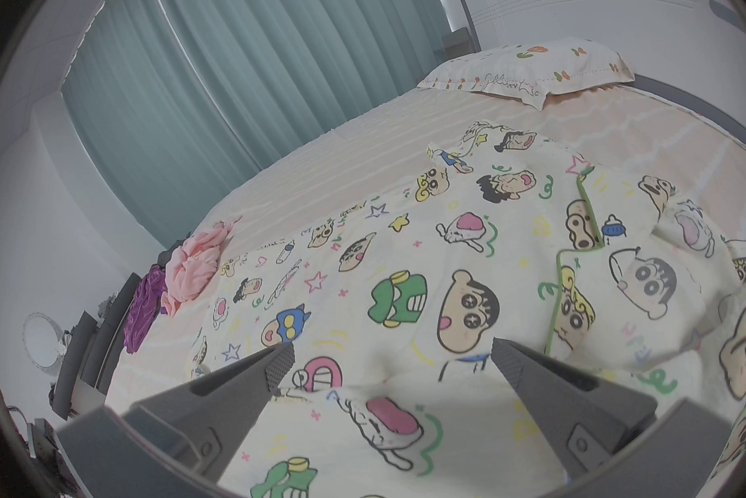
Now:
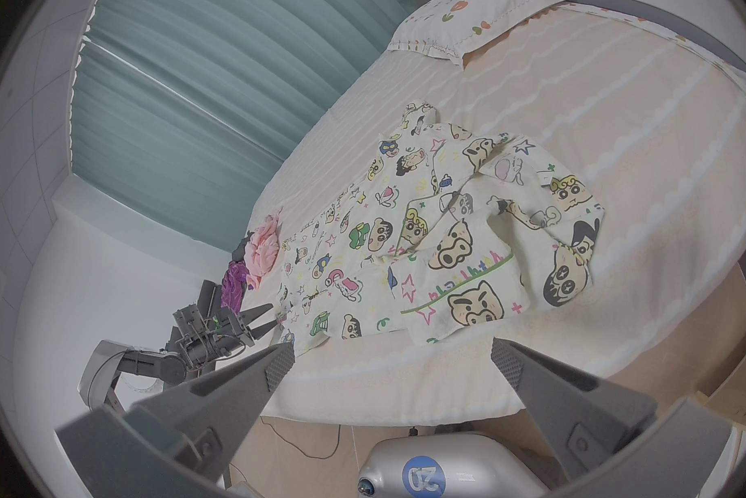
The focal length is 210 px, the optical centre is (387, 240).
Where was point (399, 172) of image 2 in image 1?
[489, 196]
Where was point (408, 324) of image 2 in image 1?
out of view
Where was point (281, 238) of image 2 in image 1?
[225, 255]
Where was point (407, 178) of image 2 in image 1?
[509, 210]
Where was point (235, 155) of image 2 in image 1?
[213, 146]
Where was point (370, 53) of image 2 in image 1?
[389, 92]
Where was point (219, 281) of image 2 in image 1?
[147, 280]
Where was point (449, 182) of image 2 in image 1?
[620, 230]
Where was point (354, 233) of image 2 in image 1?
[385, 289]
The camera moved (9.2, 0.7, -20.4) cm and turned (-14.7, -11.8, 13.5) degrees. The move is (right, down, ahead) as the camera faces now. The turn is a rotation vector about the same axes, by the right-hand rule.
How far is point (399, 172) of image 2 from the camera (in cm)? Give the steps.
Same point in image 1: (489, 196)
Lens distortion: small
Without the rotation = (489, 196) rotated by (14.7, 11.8, -13.5) degrees = (541, 88)
Shift in x = 541 − 399 = 142 px
Pixels from centre = 541 − 387 = 154 px
Depth = (focal length × move right − pixels from centre × move ahead) / shift = (210 × 9.2 − 154 × (-20.4)) / 142 = (1932 − (-3141.6)) / 142 = 5073.6 / 142 = 35.7 cm
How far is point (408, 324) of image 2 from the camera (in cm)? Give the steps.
Same point in image 1: out of view, so can't triangulate
Depth by eye ≈ 20.9 cm
